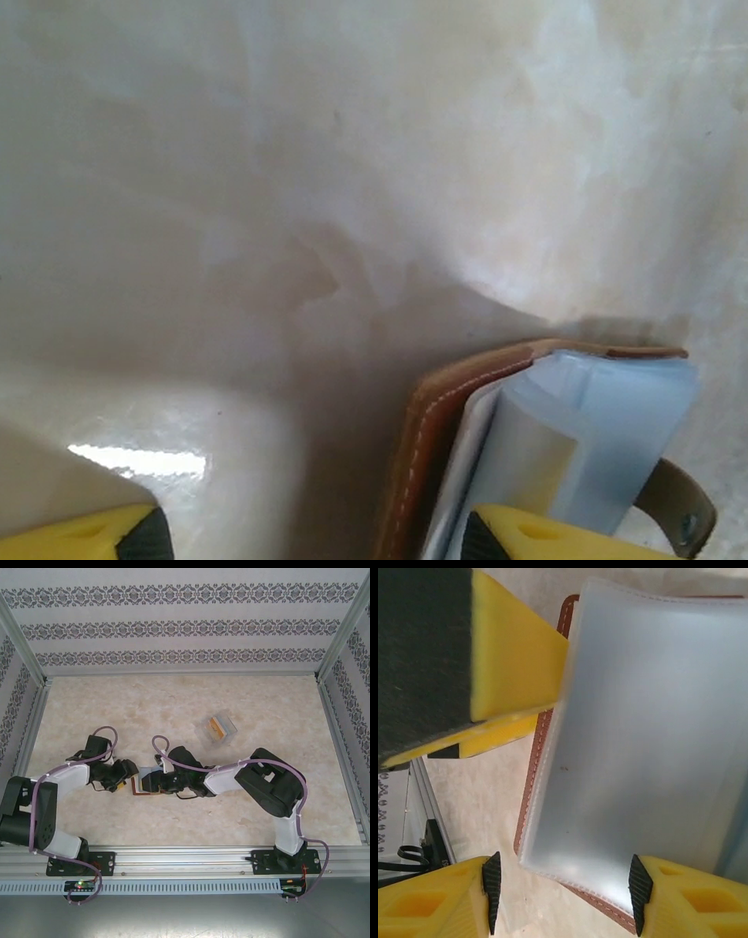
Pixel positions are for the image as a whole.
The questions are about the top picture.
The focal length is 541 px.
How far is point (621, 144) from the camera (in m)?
0.13
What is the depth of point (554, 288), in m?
0.13
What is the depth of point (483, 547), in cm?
8.2
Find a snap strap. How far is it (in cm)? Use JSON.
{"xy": [681, 509], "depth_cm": 16.8}
